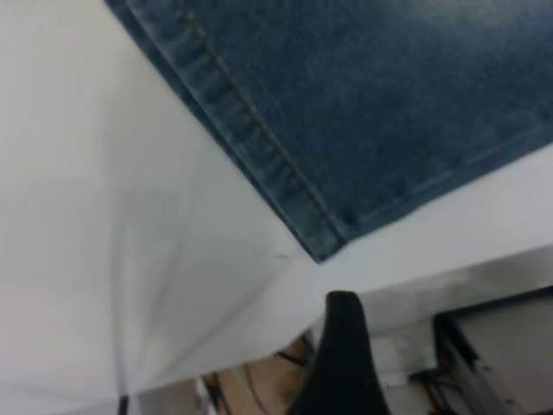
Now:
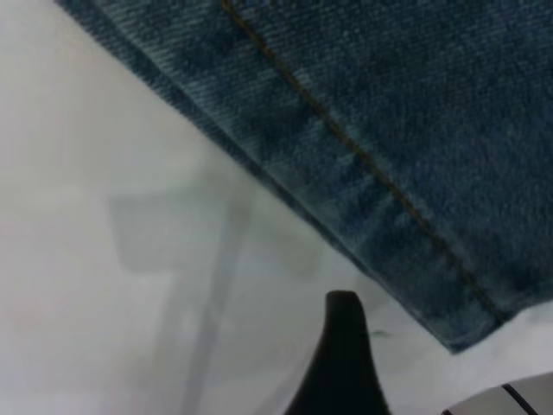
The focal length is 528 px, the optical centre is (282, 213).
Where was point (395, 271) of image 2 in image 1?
[290, 208]
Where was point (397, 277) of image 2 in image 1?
[290, 212]
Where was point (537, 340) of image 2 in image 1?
[360, 260]
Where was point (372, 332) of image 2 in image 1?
[277, 252]
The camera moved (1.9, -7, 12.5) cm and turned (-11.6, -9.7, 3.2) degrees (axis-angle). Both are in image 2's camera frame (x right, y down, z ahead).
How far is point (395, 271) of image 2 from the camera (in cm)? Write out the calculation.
Match in image 1: (290, 208)
Lens distortion: small
Corrected for the turn = (290, 208) rotated by (11.6, 9.7, -3.2) degrees = (379, 95)
Shift in y = 95 − 271 = -176 px
Pixels from centre = 95 − 213 = -118 px
Depth = (focal length × move down − pixels from centre × move ahead) / shift = (528 × (-7) − (-118) × 12.5) / (-176) = (-3696 − (-1475)) / (-176) = -2221 / (-176) = 12.6 cm
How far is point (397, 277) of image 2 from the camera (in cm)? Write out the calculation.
Match in image 1: (290, 212)
Lens distortion: small
Corrected for the turn = (290, 212) rotated by (11.6, 9.7, -3.2) degrees = (379, 99)
Shift in y = 99 − 277 = -178 px
Pixels from centre = 99 − 213 = -114 px
Depth = (focal length × move down − pixels from centre × move ahead) / shift = (528 × (-7) − (-114) × 12.5) / (-178) = (-3696 − (-1425)) / (-178) = -2271 / (-178) = 12.8 cm
